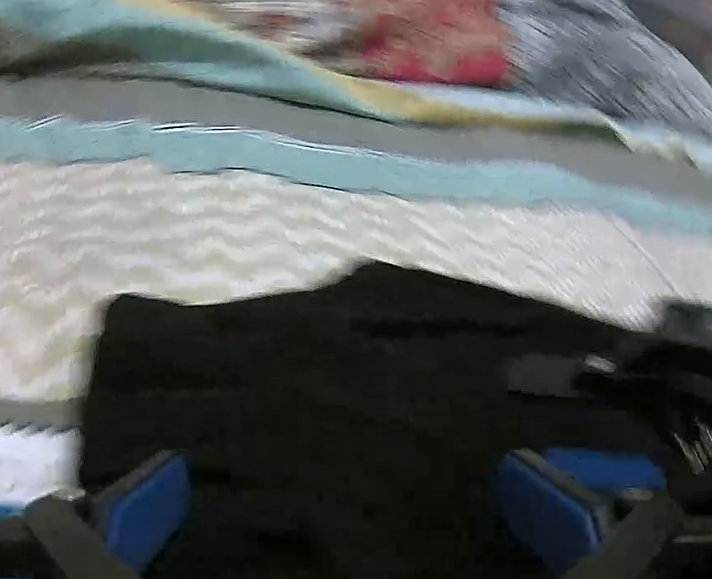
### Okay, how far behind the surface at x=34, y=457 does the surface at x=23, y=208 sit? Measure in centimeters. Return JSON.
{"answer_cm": 15}

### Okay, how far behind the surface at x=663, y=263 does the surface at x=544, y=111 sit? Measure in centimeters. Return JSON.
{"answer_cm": 23}

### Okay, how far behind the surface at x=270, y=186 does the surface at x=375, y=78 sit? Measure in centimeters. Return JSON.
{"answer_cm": 23}

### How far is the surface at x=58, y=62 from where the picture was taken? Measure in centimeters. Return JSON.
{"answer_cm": 57}

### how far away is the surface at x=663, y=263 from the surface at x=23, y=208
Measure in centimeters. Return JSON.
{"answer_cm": 52}

